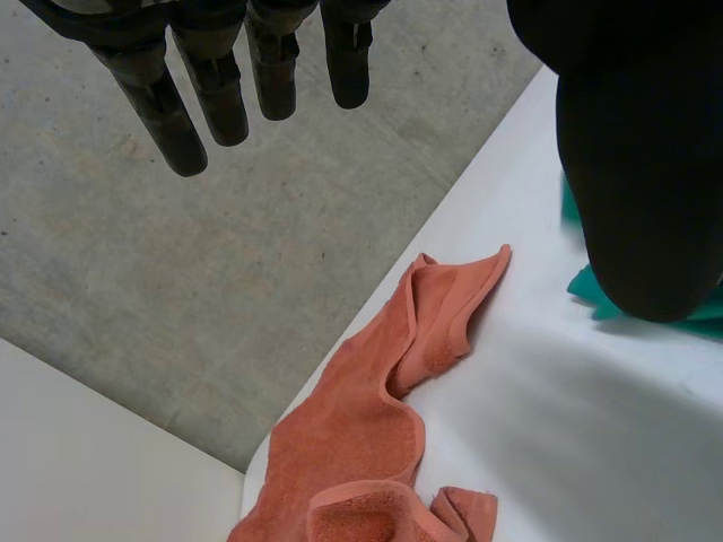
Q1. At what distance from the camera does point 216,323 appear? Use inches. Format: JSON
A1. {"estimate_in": 26.4}

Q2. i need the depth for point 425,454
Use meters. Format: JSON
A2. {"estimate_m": 0.332}

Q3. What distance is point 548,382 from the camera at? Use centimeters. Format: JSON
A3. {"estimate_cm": 27.7}

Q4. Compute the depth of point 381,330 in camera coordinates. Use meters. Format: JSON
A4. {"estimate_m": 0.471}

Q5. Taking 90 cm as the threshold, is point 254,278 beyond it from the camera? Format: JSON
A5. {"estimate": false}

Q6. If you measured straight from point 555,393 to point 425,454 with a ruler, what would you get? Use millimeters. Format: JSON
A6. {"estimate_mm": 114}

